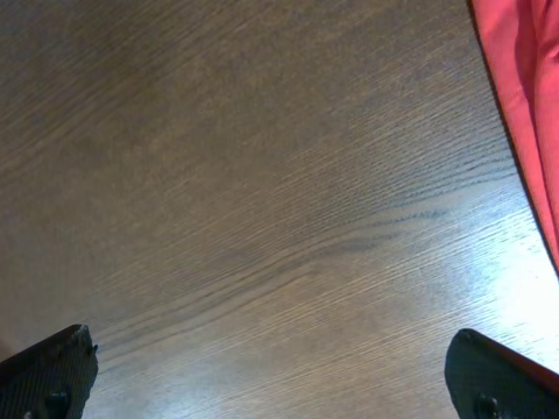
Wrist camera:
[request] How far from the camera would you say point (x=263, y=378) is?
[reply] 30.8 centimeters
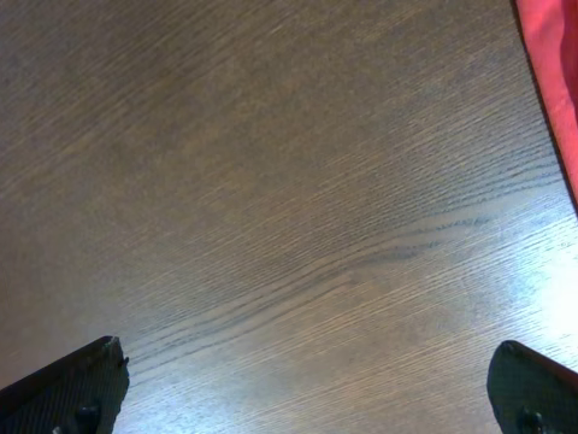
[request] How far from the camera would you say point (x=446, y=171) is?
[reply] 24.4 centimeters
